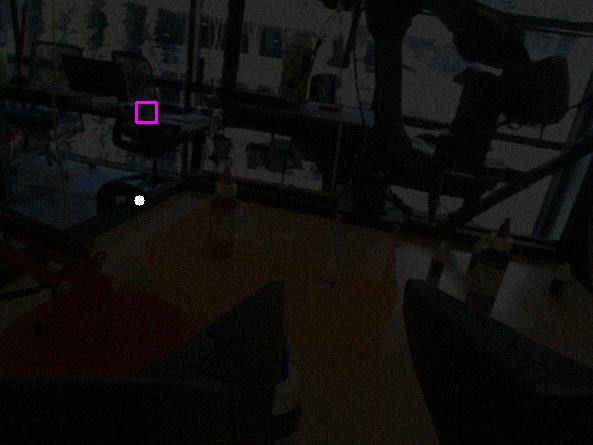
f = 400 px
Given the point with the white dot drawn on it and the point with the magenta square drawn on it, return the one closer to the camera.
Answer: The point with the white dot drawn on it.
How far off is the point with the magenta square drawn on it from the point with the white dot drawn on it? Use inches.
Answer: 62.2 inches.
